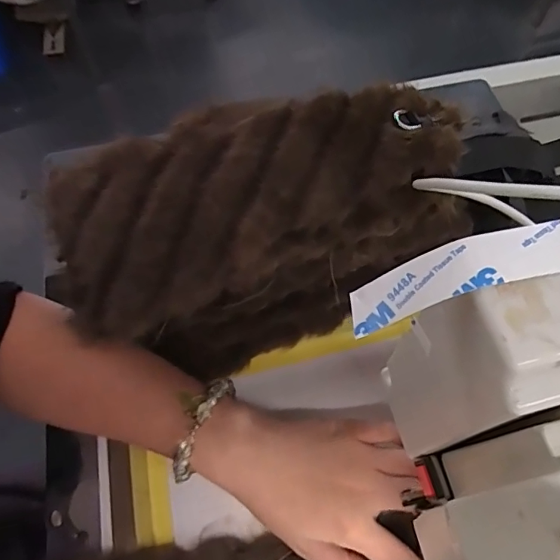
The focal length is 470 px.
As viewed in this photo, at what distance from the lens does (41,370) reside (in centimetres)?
29.4

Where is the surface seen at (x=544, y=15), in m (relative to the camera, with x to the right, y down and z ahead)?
(1.090, -1.094, 1.879)

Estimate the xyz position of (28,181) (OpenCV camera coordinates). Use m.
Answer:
(-0.782, -0.311, 1.491)

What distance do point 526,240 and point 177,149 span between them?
0.762 feet

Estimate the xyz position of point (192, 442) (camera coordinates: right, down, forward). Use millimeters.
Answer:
(-52, 96, 289)

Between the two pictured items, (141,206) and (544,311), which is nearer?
(544,311)

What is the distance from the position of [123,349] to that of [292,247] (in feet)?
0.426

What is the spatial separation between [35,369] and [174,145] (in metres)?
0.162

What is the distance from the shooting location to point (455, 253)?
12.9cm

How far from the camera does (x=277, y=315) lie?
349 millimetres

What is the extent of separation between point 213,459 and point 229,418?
25 millimetres

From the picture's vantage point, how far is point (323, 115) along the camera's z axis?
31.7 cm

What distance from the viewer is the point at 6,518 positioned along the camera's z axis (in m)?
0.447

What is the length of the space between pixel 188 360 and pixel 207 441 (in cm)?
7.0

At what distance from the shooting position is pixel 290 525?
283mm

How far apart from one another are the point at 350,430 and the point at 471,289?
20.3cm

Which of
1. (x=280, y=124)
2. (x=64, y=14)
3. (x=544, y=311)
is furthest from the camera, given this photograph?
(x=64, y=14)

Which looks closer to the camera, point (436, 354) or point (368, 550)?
point (436, 354)

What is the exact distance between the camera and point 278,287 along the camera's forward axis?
348 millimetres

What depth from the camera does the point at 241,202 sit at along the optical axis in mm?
292

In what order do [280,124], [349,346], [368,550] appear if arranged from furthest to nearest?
[349,346]
[280,124]
[368,550]

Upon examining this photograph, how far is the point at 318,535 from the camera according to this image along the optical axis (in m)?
0.277

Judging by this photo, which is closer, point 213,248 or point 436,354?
point 436,354
